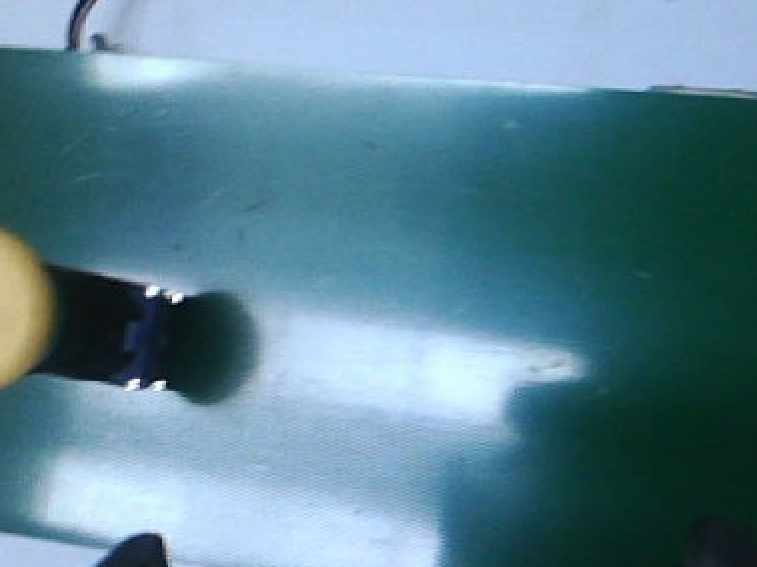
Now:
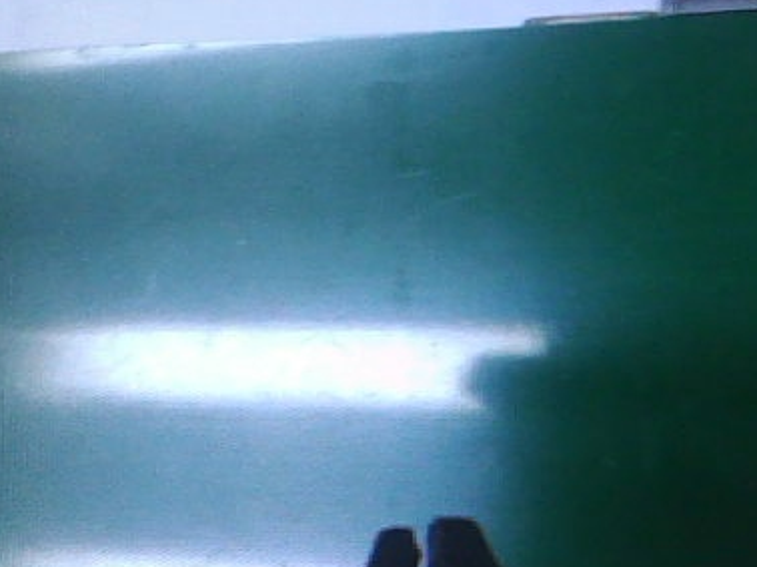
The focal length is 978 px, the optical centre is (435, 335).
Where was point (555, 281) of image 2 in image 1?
[648, 326]
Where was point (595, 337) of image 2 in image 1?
[678, 381]
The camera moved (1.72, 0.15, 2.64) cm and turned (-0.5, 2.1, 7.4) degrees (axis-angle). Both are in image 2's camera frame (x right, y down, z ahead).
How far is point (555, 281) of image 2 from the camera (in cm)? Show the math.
In image 1: (648, 326)
Lens distortion: small
Corrected for the turn = (648, 326) rotated by (0.5, -2.1, -7.4) degrees = (607, 293)
Parallax in x = 607 − 555 = 52 px
Pixels from centre = 607 − 435 = 172 px
Depth = (focal length × move right − pixels from centre × move ahead) ÷ parallax = (978 × 1.72 − 172 × 2.64) ÷ 52 = (1682.16 − 454.08) ÷ 52 = 1228.08 ÷ 52 = 23.6 cm
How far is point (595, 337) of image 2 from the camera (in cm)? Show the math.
In image 1: (678, 381)
Lens distortion: small
Corrected for the turn = (678, 381) rotated by (0.5, -2.1, -7.4) degrees = (644, 343)
Parallax in x = 644 − 595 = 49 px
Pixels from centre = 644 − 435 = 209 px
Depth = (focal length × move right − pixels from centre × move ahead) ÷ parallax = (978 × 1.72 − 209 × 2.64) ÷ 49 = (1682.16 − 551.76) ÷ 49 = 1130.4 ÷ 49 = 23.1 cm
